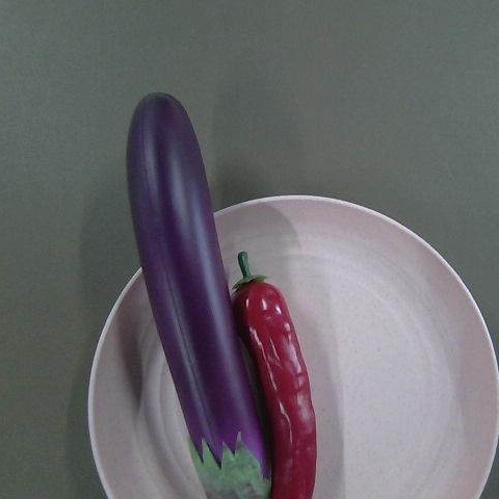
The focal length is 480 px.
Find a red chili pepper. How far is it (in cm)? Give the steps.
Pixel: (267, 332)
Edges: (259, 378), (306, 369)
Apparent size = √((306 − 259)² + (378 − 369)²) = 48 px
Actual size ≈ 2.6 cm
Distance from the camera = focal length × actual size ÷ apparent size = 480 × 2.6 ÷ 48 = 26.0 cm
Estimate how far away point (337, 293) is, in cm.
30.0
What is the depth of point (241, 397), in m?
0.250
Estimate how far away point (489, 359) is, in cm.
27.7
